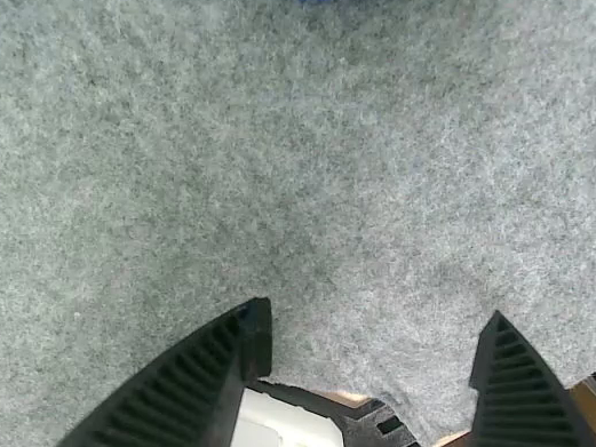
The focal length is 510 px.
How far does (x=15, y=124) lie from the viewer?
18.0 centimetres

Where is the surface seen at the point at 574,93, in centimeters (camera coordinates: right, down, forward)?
(9.3, -4.4, 17.4)

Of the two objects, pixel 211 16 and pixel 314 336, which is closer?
pixel 211 16

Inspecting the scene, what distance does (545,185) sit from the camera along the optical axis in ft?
0.60

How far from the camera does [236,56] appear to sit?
6.76 inches

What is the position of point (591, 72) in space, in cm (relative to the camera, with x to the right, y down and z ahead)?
(9.8, -5.0, 17.2)

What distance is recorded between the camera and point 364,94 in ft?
0.57

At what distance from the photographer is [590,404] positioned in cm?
34.8

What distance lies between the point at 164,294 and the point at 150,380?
105 mm

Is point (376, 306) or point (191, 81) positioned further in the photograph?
point (376, 306)

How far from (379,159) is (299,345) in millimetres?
80

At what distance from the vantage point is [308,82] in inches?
6.85

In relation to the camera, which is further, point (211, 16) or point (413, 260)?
point (413, 260)

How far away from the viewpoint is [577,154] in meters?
0.18

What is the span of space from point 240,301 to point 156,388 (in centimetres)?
10.4

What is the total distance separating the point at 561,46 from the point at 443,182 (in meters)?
0.06

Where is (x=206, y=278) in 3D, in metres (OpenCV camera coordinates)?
(-0.035, 0.021, 0.197)

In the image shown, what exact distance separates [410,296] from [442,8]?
0.335 ft

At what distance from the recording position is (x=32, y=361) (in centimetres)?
21.0

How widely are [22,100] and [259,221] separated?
9.0 centimetres

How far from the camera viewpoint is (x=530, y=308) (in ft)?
0.65
